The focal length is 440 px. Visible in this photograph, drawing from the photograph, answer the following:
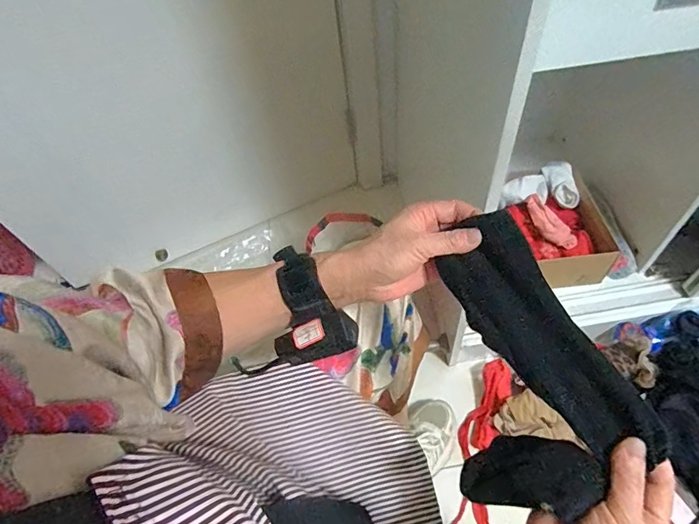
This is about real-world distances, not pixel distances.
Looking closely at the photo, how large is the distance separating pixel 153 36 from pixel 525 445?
988 millimetres

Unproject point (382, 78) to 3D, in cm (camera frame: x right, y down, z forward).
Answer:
(8.2, -45.3, 107.3)

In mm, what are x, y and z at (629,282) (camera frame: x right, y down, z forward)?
(613, 44, 929)

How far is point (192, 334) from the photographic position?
1.236 ft

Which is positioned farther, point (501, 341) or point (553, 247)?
point (553, 247)

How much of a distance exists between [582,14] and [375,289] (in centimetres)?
38.7

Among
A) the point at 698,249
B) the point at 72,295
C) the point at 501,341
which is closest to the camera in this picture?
the point at 72,295

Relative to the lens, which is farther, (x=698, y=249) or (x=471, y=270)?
(x=698, y=249)

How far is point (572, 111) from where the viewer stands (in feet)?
3.572

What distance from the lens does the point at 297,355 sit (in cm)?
38.1

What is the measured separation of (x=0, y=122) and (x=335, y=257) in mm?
847

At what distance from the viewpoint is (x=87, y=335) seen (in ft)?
0.928

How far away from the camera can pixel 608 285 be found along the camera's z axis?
0.929 meters

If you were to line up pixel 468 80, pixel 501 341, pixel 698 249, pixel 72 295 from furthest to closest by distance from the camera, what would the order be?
1. pixel 468 80
2. pixel 698 249
3. pixel 501 341
4. pixel 72 295

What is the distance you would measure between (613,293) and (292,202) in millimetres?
869

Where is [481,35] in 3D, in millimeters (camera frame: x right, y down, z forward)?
(296, -506, 958)

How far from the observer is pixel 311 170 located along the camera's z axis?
1288 millimetres

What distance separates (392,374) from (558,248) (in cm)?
56.3

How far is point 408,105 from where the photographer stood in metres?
1.121

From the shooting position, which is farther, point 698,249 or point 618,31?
point 698,249

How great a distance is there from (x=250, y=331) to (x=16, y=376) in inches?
7.00

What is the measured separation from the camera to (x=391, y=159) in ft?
4.024

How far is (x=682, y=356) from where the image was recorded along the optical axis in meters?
0.849
